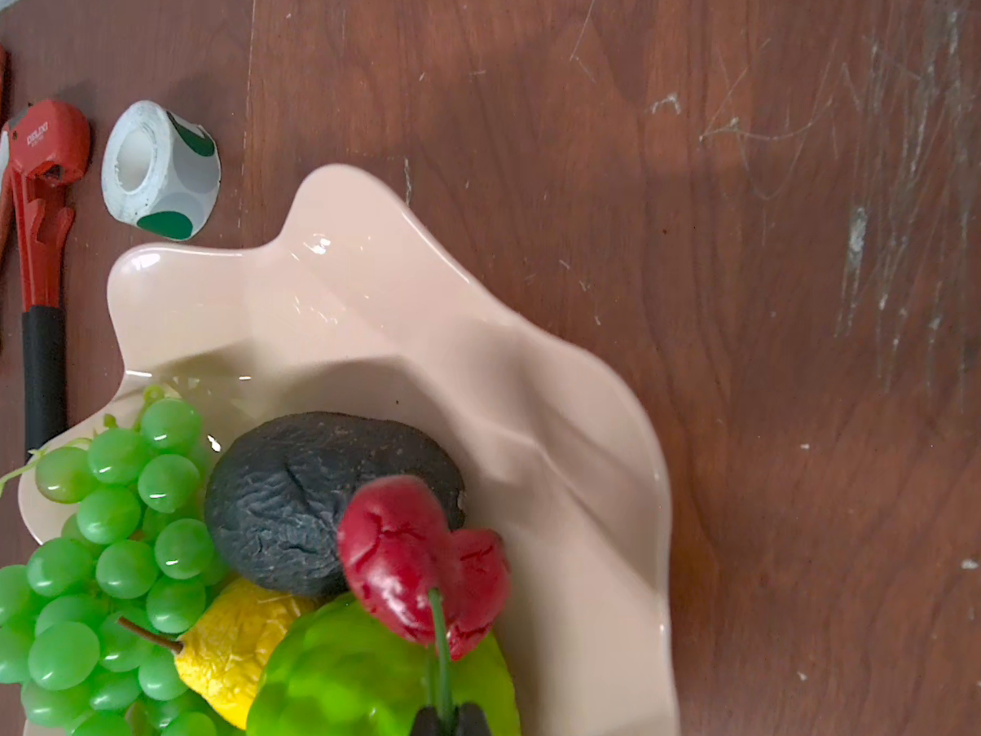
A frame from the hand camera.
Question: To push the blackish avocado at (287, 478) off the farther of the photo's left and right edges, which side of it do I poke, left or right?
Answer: left

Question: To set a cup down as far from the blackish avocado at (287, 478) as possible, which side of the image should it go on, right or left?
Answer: right

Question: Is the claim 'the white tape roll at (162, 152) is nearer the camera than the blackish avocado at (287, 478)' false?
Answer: yes

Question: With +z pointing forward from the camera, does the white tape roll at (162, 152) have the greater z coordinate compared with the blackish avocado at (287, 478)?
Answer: yes

